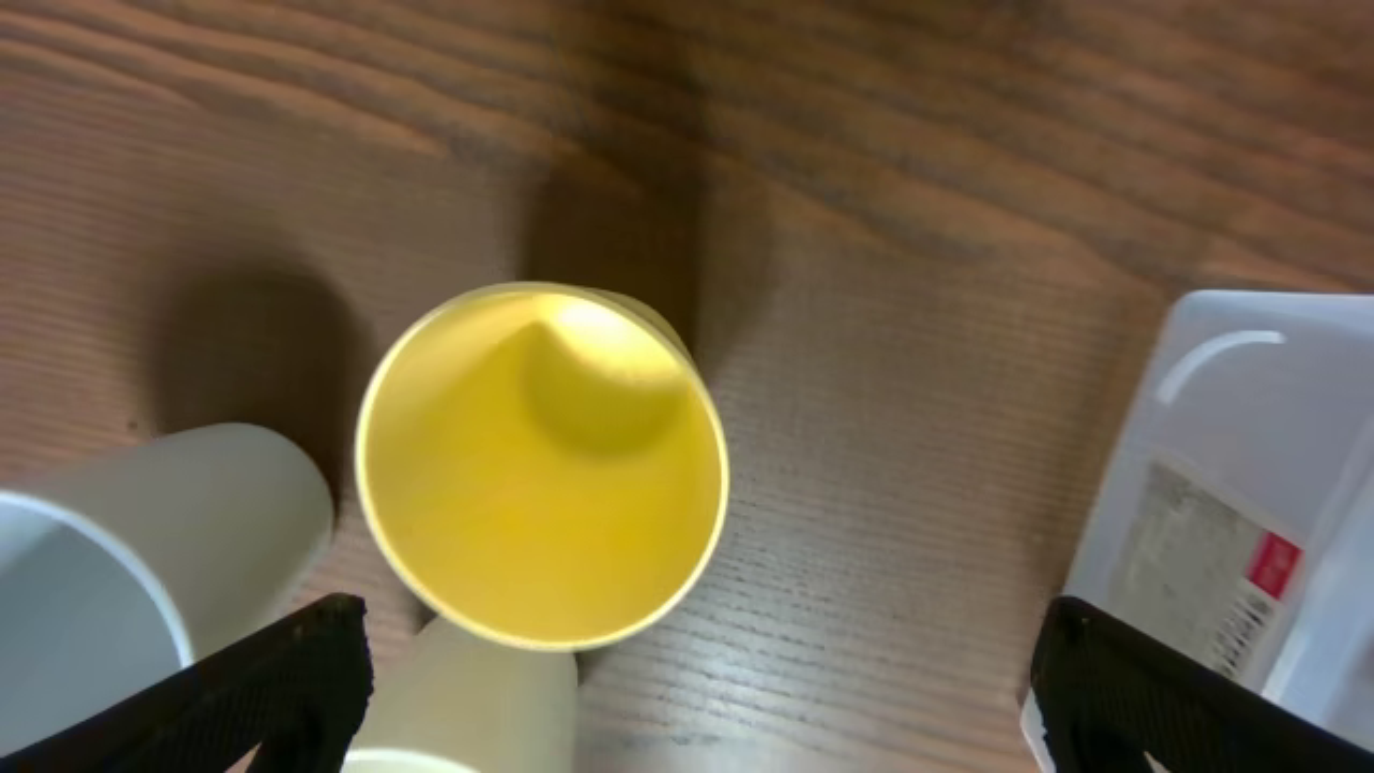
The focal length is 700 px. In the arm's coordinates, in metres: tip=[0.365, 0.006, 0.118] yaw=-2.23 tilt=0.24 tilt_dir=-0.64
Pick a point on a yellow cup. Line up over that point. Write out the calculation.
Yellow cup: pixel (542, 460)
Where the gripper would land: (688, 485)
Gap right in the picture ≈ -0.044 m
Gap up in the picture ≈ -0.014 m (measured in the arm's xy plane; from this camera angle, the point appears above the landing spot)
Picture right, in the arm's axes = (cos(yaw), sin(yaw)) = (cos(-2.23), sin(-2.23)) = (-0.612, -0.790)
Picture up, in the arm's axes = (-sin(yaw), cos(yaw)) = (0.790, -0.612)
Move = gap right · picture right + gap up · picture up = -0.044 · (-0.612, -0.790) + (-0.014) · (0.790, -0.612) = (0.016, 0.043) m
New position = tip + move = (0.365, 0.006) + (0.016, 0.043) = (0.381, 0.049) m
Distance to move = √(0.016² + 0.043²) = 0.046 m
Lined up before moving (within 0.02 m)? 0.046 ≥ 0.02, so no
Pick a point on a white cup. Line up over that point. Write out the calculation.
White cup: pixel (164, 540)
Where the gripper would land: (688, 485)
Gap right in the picture ≈ -0.116 m
Gap up in the picture ≈ -0.014 m
Picture right, in the arm's axes = (cos(yaw), sin(yaw)) = (cos(-2.23), sin(-2.23)) = (-0.612, -0.790)
Picture up, in the arm's axes = (-sin(yaw), cos(yaw)) = (0.790, -0.612)
Move = gap right · picture right + gap up · picture up = -0.116 · (-0.612, -0.790) + (-0.014) · (0.790, -0.612) = (0.060, 0.100) m
New position = tip + move = (0.365, 0.006) + (0.060, 0.100) = (0.425, 0.106) m
Distance to move = √(0.060² + 0.100²) = 0.117 m
Lined up before moving (within 0.02 m)? 0.117 ≥ 0.02, so no
